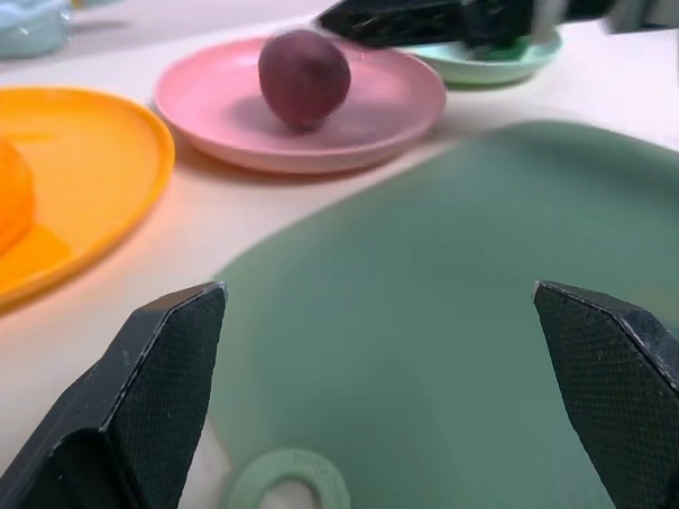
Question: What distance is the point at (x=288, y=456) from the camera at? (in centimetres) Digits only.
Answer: 13.7

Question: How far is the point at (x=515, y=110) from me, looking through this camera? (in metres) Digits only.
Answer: 0.338

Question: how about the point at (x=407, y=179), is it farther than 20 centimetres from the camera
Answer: yes

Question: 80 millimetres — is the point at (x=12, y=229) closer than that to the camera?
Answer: no

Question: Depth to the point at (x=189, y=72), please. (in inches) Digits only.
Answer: 12.9

